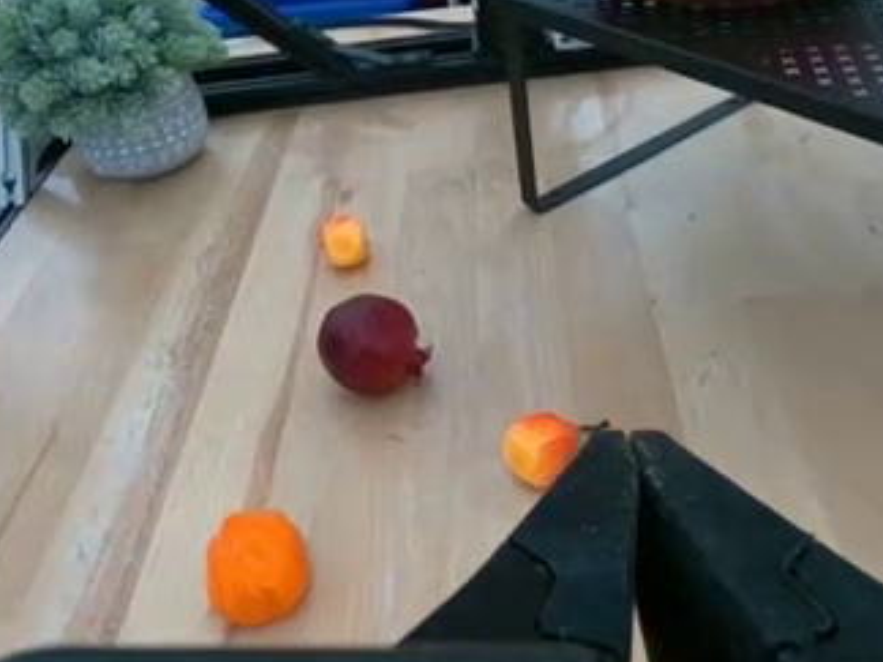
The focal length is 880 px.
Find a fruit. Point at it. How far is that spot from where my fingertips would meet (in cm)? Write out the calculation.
Where the fingertips would meet: pixel (621, 467), depth ≈ 10.9 cm
Fruit: pixel (257, 559), depth ≈ 33.1 cm
Forward = object depth − fingertip depth = 33.1 − 10.9 = 22.2 cm
Right of the fingertips ≈ -11.6 cm
Down from the fingertips ≈ 7.3 cm
Distance = √(forward² + right² + down²) = √(22.2² + (-11.6)² + 7.3²) = 26.1 cm
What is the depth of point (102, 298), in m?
0.527
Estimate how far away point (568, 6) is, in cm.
44.3
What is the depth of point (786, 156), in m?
0.575
